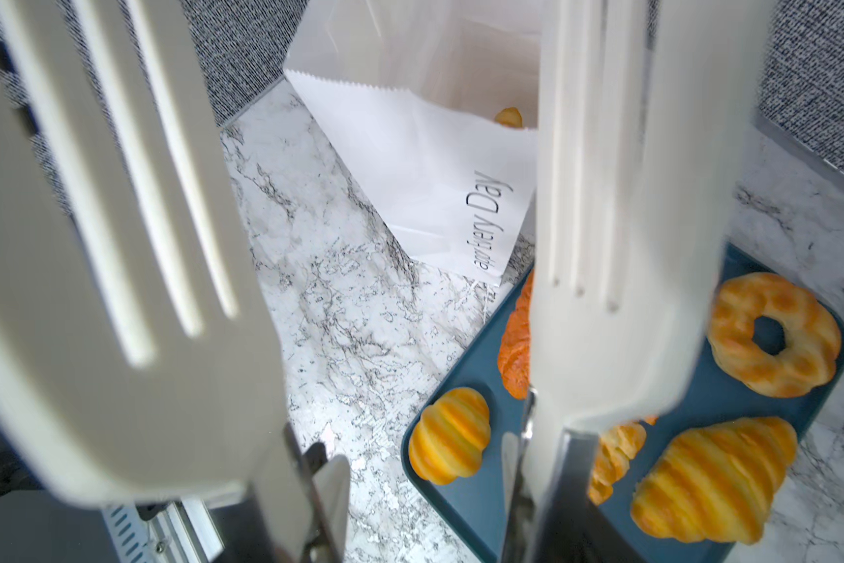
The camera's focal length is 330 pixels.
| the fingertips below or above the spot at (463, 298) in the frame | below |
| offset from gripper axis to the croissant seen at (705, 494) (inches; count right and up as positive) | (9, -7) |
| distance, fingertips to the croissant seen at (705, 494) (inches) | 12 |
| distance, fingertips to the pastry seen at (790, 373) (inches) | 15 |
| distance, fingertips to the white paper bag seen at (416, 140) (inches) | 5 |
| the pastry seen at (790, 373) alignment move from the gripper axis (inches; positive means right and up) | (13, -5) |
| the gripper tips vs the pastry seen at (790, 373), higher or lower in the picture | lower |
